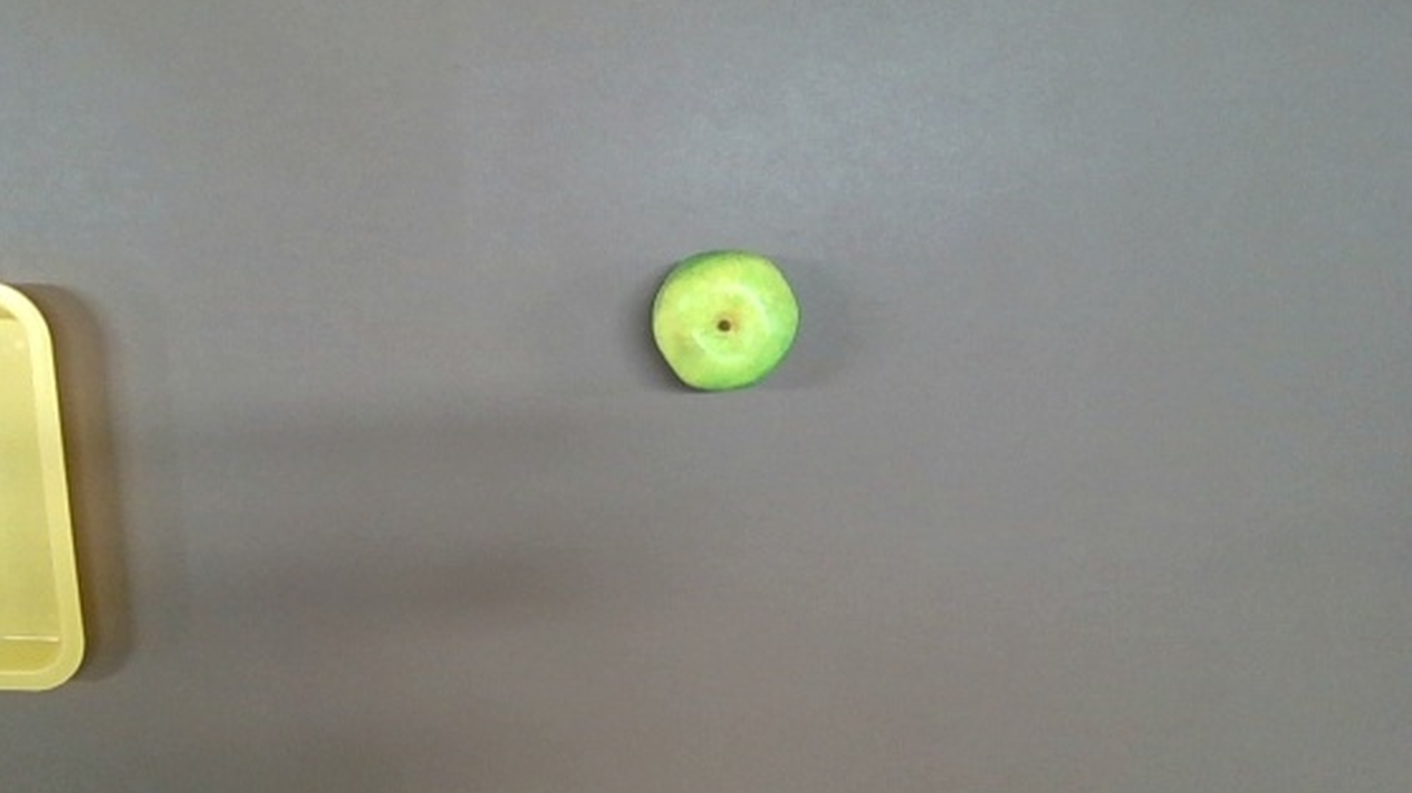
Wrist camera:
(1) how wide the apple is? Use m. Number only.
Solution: 0.079
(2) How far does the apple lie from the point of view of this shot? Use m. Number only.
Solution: 0.531
